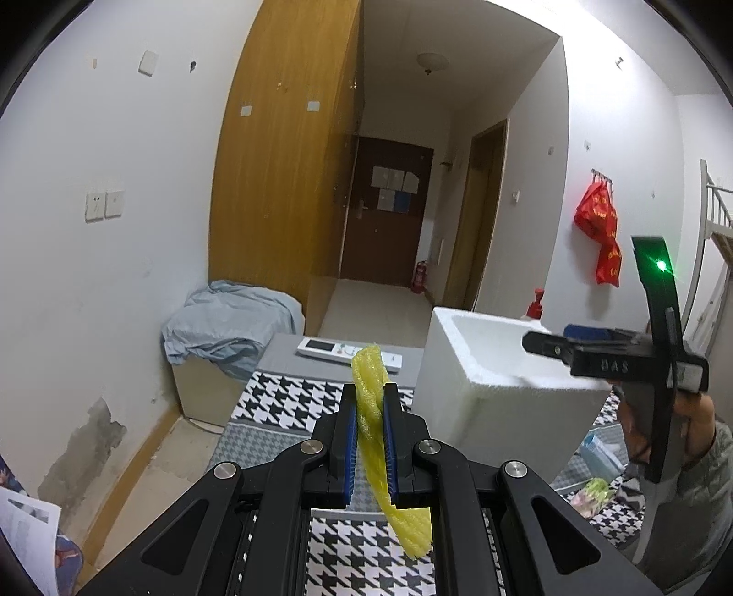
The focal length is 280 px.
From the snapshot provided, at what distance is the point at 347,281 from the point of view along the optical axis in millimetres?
3941

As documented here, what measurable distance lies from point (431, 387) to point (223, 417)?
1.152 m

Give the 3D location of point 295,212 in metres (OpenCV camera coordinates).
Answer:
(-0.361, -0.528, 1.294)

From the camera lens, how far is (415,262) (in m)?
3.964

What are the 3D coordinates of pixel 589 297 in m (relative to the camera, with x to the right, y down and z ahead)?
(1.376, -0.135, 1.361)

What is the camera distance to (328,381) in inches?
17.74

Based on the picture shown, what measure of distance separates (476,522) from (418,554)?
85mm

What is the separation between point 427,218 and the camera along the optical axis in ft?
12.245

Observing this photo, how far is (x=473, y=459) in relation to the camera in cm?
22.5

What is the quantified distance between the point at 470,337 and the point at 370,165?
147.75 inches

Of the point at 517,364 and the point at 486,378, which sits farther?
the point at 517,364

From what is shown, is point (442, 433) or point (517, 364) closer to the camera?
point (442, 433)

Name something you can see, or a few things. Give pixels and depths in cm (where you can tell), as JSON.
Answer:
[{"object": "blue-grey cloth", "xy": [229, 330], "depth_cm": 103.1}, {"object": "houndstooth cloth", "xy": [293, 404], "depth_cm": 38.3}, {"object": "white remote", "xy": [330, 349], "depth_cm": 51.5}, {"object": "yellow foam net sleeve", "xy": [374, 427]}, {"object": "white foam box", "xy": [486, 367]}]

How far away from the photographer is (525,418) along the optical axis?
207 mm

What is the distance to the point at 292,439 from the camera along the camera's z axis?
0.318 meters

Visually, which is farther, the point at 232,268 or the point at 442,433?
the point at 232,268

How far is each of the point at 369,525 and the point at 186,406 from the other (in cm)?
126.0

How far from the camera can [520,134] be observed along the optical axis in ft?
4.994
